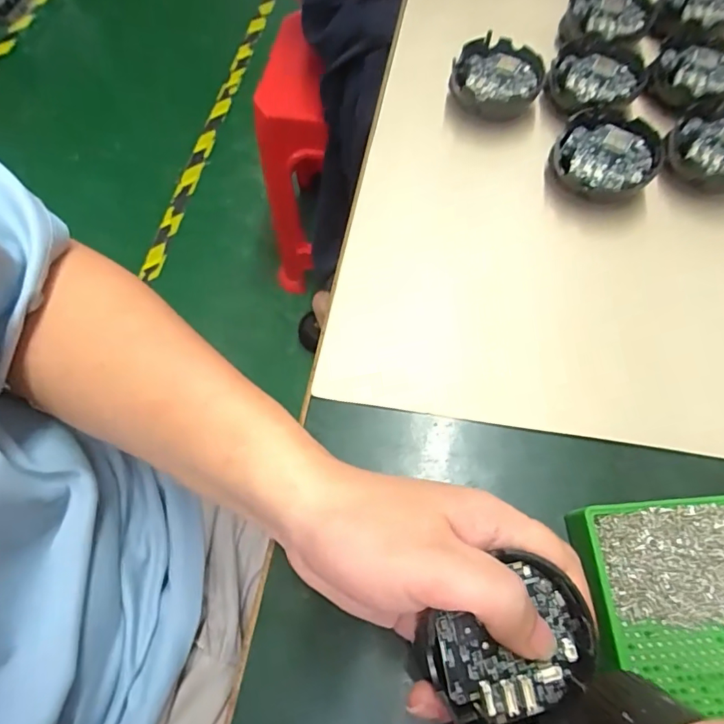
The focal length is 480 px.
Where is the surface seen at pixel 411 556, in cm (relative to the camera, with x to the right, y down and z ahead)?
(2.0, 7.5, 18.5)

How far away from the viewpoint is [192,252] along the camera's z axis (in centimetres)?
133.6

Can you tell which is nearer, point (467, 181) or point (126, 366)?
point (126, 366)

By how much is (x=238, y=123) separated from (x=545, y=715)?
1.656 metres

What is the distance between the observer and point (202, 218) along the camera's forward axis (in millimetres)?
1341

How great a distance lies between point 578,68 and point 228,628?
0.503m

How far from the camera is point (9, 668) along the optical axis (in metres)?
0.259

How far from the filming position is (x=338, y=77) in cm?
65.4

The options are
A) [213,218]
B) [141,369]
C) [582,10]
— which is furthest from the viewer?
[213,218]

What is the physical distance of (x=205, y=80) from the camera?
155.6 centimetres

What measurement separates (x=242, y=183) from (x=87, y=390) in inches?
48.78

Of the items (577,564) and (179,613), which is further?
(179,613)

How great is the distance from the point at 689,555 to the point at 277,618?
0.208 meters

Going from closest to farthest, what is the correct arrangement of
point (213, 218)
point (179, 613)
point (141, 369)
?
point (141, 369) → point (179, 613) → point (213, 218)

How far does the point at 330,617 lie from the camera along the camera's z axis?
0.252m

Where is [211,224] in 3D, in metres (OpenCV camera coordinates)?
(-0.408, -0.377, 1.325)

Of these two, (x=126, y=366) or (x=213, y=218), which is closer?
(x=126, y=366)

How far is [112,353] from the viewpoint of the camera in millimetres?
261

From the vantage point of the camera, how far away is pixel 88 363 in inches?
10.42

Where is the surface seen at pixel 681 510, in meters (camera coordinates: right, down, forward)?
(0.159, 0.074, 0.228)

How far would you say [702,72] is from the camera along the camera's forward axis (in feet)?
1.143

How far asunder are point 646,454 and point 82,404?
1.048ft

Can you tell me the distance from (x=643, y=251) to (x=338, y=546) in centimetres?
29.4
